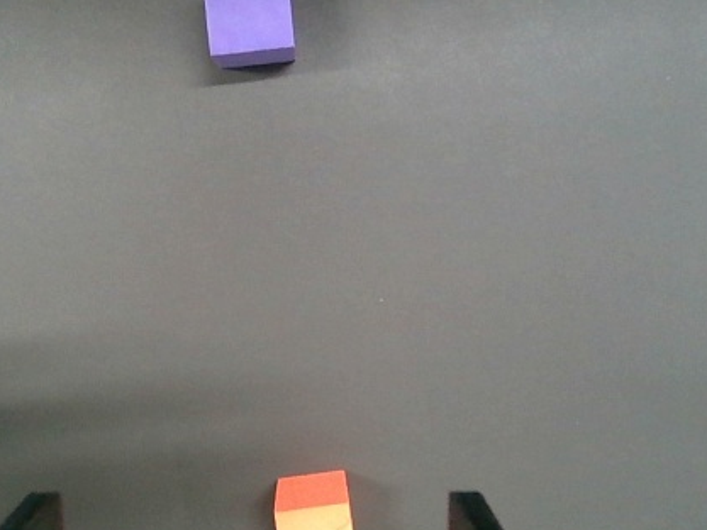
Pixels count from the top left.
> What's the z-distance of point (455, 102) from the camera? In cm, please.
The camera is 54.4 cm from point (455, 102).
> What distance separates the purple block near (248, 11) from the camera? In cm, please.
Roughly 47.6 cm.
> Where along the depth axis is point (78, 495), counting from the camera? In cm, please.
It's roughly 56.7 cm from the lens.
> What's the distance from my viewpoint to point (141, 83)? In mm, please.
The depth is 524 mm.
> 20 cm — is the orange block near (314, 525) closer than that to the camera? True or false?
false
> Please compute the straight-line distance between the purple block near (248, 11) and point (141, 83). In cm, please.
Roughly 11.4 cm.
